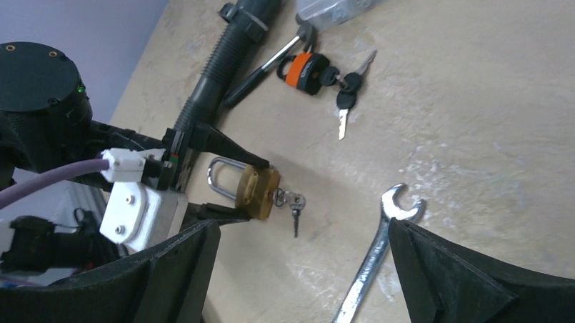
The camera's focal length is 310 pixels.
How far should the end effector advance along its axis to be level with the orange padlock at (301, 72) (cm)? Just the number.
23.4
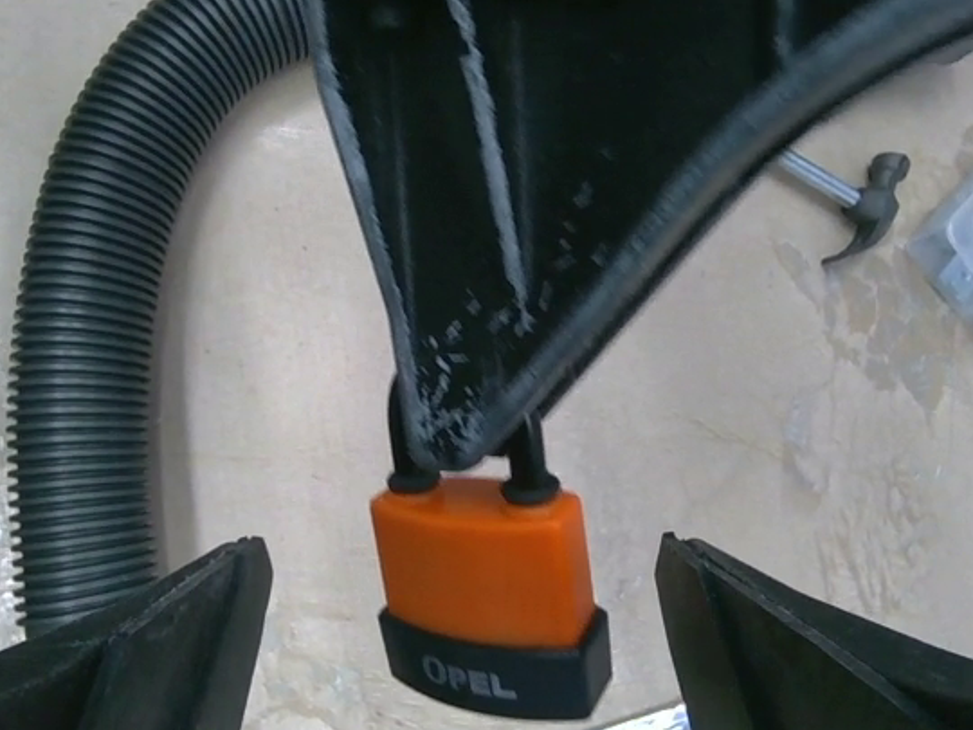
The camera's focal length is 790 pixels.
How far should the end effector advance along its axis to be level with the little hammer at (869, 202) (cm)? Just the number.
24.8
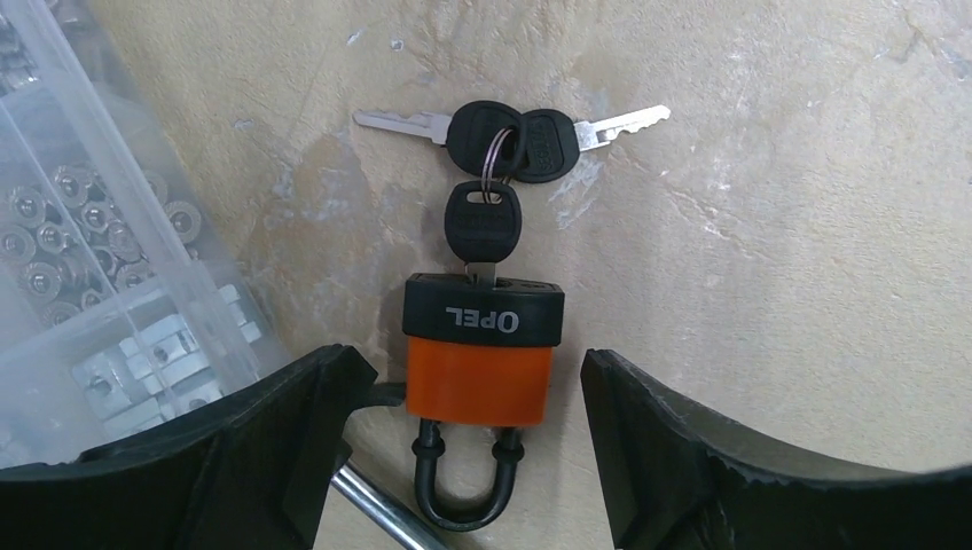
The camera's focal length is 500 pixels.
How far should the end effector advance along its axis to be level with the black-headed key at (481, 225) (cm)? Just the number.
2.6
